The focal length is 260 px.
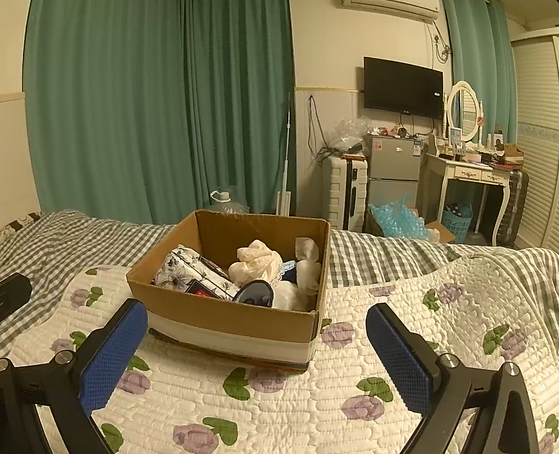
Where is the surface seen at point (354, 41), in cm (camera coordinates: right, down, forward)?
(63.4, -147.5, 167.2)

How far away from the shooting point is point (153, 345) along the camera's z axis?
0.973 feet

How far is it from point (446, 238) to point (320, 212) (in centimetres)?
103.3

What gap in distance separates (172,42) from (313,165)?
1.540 m

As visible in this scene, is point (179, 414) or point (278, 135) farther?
point (278, 135)

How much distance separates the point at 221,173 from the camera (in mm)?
2223

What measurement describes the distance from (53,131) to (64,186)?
0.251 meters

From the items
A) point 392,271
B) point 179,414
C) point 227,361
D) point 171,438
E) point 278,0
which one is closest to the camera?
point 171,438

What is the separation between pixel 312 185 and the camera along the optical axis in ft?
7.110

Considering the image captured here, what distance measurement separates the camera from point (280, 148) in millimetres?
2138

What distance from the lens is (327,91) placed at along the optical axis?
1866 mm

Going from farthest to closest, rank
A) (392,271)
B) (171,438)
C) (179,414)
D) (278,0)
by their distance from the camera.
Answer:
(278,0) > (392,271) > (179,414) > (171,438)

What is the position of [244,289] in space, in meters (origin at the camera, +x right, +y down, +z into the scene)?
(-0.035, 0.065, 0.267)

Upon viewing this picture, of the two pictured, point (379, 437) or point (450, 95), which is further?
point (450, 95)

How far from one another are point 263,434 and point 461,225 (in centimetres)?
206.2

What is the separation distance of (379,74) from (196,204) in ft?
6.266

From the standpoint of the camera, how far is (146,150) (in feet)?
4.796

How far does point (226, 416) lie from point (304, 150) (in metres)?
2.041

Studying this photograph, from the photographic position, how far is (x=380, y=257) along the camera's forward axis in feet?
1.578

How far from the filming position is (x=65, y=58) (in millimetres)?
677

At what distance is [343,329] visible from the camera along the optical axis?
336 mm

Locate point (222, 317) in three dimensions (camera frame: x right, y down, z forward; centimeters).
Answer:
(-5.5, 8.9, 24.3)

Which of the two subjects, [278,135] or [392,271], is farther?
[278,135]
